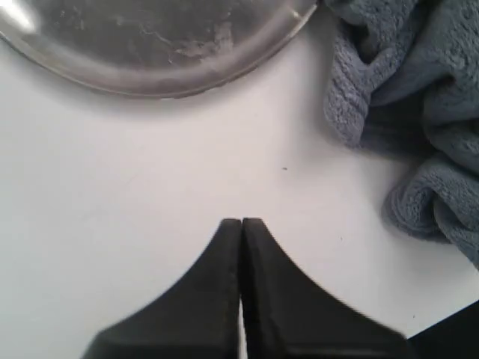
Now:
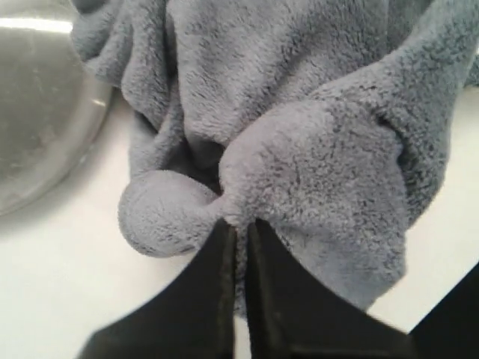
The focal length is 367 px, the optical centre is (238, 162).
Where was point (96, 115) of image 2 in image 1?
[282, 25]
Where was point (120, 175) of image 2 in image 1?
[277, 93]
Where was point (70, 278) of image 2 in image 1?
[193, 180]
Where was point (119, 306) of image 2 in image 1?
[231, 218]
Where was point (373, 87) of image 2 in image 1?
out of view
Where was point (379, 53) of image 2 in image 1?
out of view
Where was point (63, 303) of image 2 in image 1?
[178, 201]
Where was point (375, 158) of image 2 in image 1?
out of view
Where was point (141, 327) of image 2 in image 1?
on the gripper
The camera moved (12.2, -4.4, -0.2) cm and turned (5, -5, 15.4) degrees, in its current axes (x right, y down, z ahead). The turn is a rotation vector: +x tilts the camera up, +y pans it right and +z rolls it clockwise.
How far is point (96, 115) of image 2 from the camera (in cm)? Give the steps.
In image 1: (282, 25)
Lens distortion: small
With the camera's turn undone = (282, 25) rotated by (-5, 5, -15.4) degrees = (279, 48)
Parallax in x = 279 − 96 = 183 px
Pixels from centre = 279 − 238 = 41 px
Depth = (focal length × move right − pixels from centre × move ahead) ÷ parallax = (367 × 12.2 − 41 × (-0.2)) ÷ 183 = (4477.4 − (-8.2)) ÷ 183 = 4485.6 ÷ 183 = 24.5 cm
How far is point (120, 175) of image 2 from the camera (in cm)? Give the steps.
In image 1: (277, 93)
Lens distortion: small
With the camera's turn undone = (277, 93) rotated by (-5, 5, -15.4) degrees = (293, 113)
Parallax in x = 293 − 120 = 173 px
Pixels from centre = 293 − 238 = 55 px
Depth = (focal length × move right − pixels from centre × move ahead) ÷ parallax = (367 × 12.2 − 55 × (-0.2)) ÷ 173 = (4477.4 − (-11)) ÷ 173 = 4488.4 ÷ 173 = 25.9 cm
